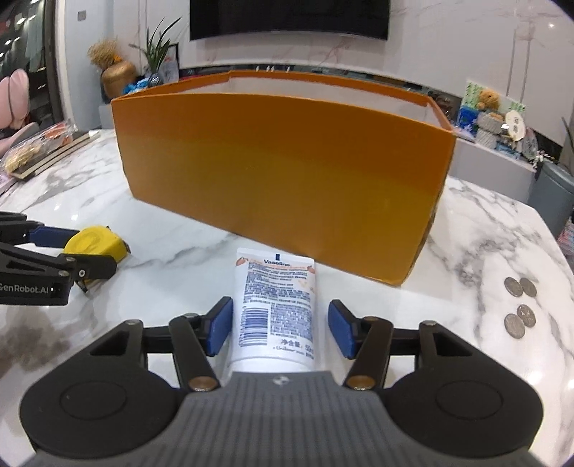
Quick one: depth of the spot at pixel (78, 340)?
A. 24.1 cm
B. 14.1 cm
B. 14.1 cm
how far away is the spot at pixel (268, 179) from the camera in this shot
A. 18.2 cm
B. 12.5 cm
A. 18.2 cm
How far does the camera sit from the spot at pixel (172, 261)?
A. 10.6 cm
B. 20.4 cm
B. 20.4 cm
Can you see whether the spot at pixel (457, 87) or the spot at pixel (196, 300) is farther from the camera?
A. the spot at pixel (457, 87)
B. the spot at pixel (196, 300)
A. the spot at pixel (457, 87)
